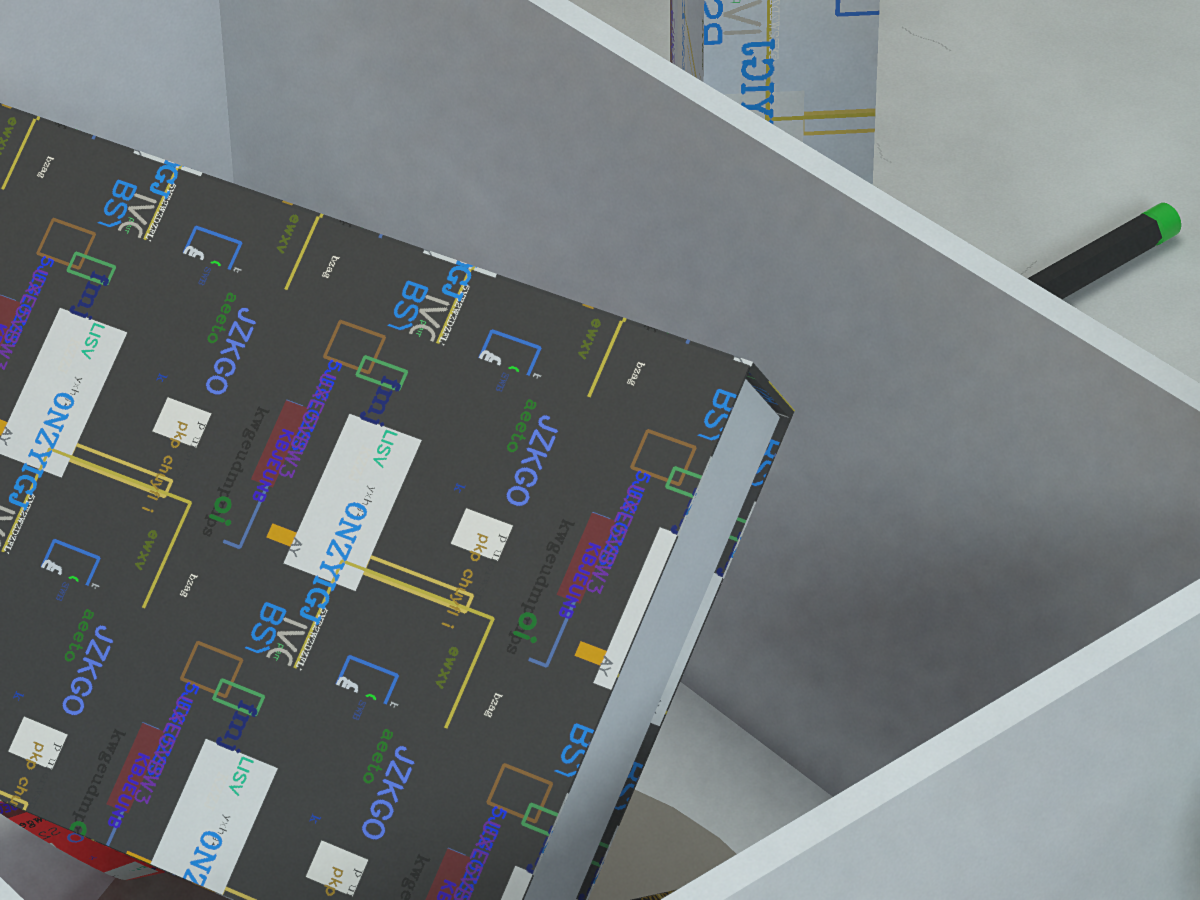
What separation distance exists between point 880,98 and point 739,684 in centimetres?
29.2

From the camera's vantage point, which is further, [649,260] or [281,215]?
[649,260]

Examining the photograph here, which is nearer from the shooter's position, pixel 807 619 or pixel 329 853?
pixel 329 853

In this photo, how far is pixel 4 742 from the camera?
752 mm

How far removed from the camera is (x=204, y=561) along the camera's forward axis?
0.750 meters

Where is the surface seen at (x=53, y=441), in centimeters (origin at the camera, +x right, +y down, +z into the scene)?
(-10.9, -0.2, 76.8)

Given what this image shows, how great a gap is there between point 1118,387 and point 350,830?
17.4cm

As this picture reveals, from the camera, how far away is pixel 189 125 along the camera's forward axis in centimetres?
99.4

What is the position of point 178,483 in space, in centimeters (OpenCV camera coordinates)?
(-8.3, 0.7, 75.7)

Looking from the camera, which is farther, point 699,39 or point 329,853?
point 699,39

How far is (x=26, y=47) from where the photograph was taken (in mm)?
947

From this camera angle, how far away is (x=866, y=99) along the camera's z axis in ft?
2.959

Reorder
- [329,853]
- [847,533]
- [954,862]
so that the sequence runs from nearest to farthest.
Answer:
[954,862], [329,853], [847,533]

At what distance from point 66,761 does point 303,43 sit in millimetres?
265

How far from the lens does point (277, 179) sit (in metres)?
0.995

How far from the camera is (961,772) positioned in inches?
26.24

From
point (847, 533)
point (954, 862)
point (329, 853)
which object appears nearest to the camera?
point (954, 862)

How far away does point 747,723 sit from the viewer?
92.0 centimetres

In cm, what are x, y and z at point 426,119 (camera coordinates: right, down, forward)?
(-4.2, -7.9, 92.4)

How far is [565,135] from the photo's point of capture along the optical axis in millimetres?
879

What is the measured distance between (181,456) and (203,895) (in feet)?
0.463

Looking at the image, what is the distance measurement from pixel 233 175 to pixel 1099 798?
0.387m

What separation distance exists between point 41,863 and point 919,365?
239 mm
